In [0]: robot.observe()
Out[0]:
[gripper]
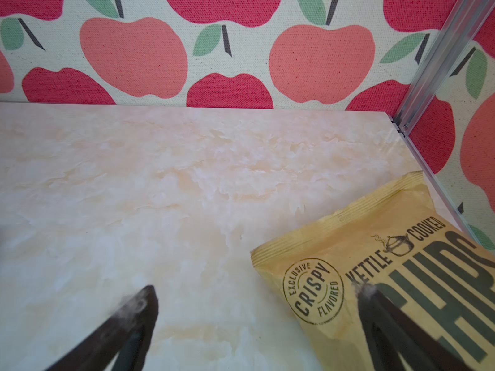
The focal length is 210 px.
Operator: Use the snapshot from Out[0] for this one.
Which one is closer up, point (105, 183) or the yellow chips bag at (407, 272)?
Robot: The yellow chips bag at (407, 272)
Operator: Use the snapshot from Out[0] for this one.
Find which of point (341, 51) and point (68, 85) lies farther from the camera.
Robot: Point (68, 85)
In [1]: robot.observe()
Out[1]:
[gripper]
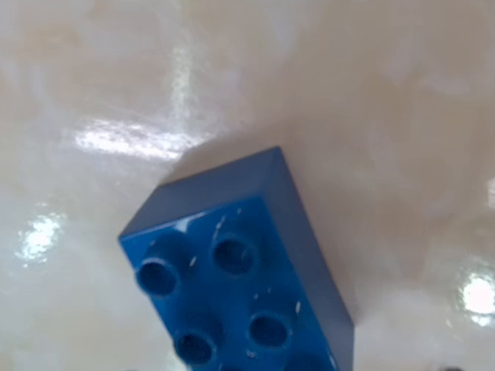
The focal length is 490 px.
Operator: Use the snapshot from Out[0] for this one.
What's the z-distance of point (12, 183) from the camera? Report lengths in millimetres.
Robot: 297 mm
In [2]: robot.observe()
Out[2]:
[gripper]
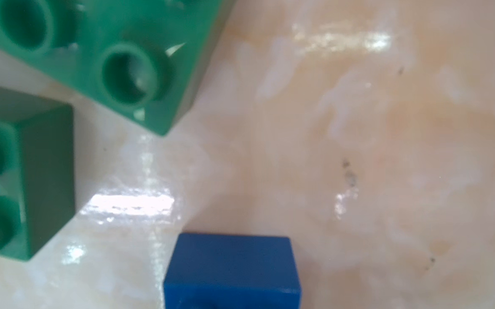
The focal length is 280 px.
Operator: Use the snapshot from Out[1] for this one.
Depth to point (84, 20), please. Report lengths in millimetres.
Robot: 101 mm
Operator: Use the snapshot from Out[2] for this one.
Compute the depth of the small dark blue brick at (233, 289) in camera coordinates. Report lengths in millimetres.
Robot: 60 mm
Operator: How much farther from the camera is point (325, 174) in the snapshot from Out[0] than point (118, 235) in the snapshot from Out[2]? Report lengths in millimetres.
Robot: 232 mm
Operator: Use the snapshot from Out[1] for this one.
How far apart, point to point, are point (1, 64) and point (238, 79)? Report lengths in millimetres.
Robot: 53 mm
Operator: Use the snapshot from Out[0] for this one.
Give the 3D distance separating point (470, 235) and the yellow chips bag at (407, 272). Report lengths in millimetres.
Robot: 259 mm
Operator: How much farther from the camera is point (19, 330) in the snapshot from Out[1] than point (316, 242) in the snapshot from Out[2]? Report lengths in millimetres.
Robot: 66 mm
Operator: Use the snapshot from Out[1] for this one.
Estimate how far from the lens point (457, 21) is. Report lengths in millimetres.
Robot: 85 mm
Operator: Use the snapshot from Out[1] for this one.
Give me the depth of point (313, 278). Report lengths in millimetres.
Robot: 101 mm
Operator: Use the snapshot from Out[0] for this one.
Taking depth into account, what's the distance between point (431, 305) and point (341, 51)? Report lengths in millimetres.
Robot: 364 mm
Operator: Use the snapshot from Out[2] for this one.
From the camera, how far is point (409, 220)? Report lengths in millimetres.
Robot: 77 mm
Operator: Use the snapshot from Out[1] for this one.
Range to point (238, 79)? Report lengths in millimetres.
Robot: 100 mm
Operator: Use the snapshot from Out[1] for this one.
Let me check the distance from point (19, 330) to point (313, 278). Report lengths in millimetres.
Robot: 90 mm
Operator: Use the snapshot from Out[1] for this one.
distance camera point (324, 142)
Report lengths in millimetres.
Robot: 102 mm
